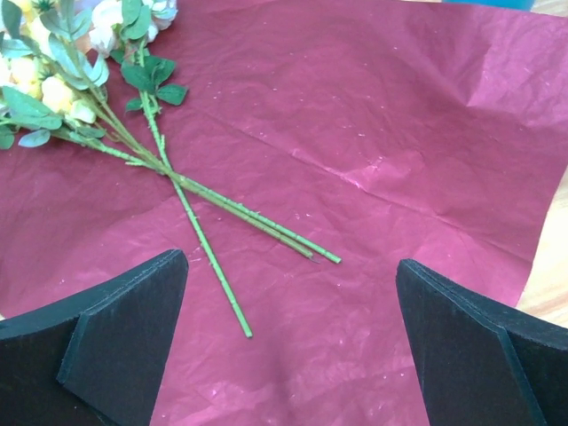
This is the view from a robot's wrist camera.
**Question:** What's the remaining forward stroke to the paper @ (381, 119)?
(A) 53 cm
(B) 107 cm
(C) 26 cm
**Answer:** C

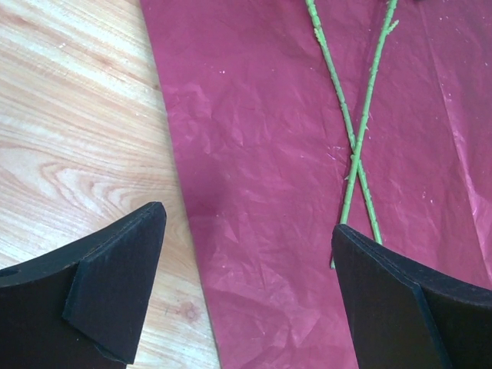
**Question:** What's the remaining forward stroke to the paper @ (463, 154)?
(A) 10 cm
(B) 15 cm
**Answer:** B

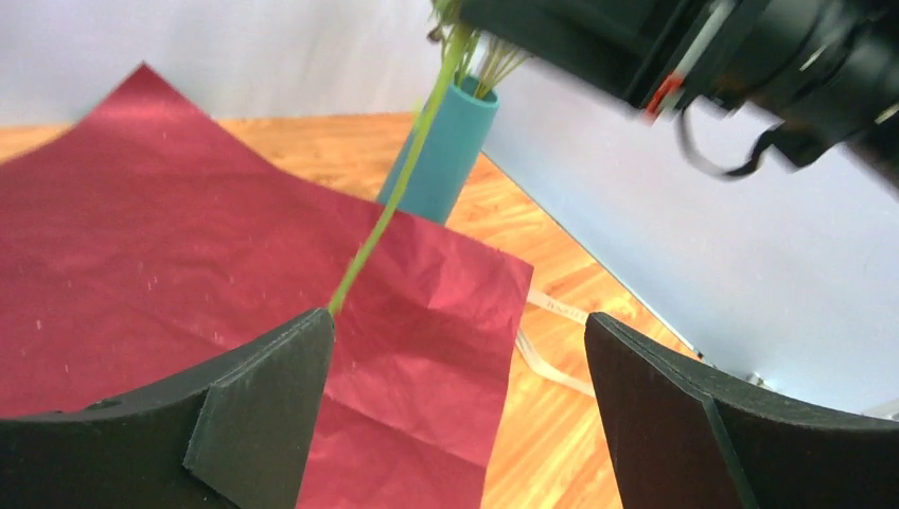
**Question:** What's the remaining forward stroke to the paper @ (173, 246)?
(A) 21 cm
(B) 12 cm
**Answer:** A

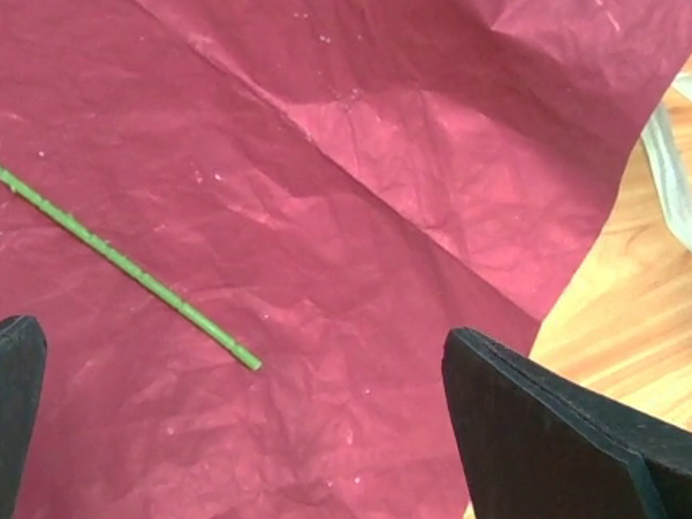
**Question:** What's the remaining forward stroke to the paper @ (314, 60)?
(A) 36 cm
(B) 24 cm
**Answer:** B

